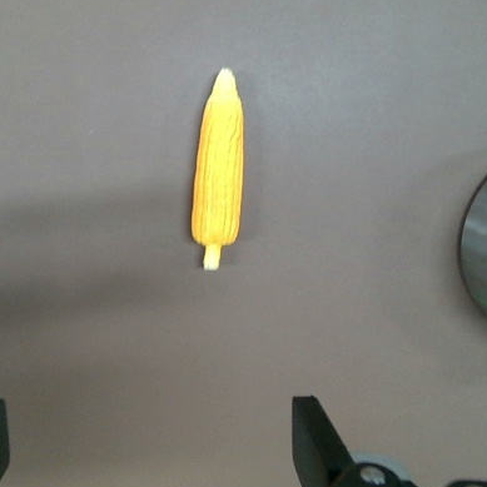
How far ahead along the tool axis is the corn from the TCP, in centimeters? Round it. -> Estimated 34 cm.
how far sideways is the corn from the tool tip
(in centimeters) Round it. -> For the corn: 5 cm to the right.
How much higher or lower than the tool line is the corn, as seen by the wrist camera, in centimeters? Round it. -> Approximately 8 cm up.
